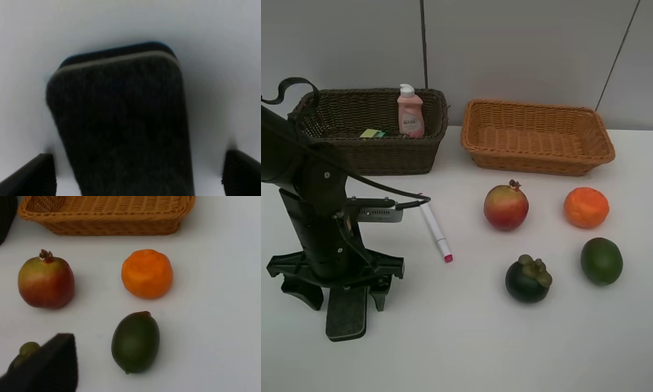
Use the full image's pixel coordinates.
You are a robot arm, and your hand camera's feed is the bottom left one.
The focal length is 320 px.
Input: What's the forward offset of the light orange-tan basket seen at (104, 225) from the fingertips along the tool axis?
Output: 420 mm
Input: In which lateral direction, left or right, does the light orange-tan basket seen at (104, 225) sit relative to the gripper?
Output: Left
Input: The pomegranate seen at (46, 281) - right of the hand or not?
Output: No
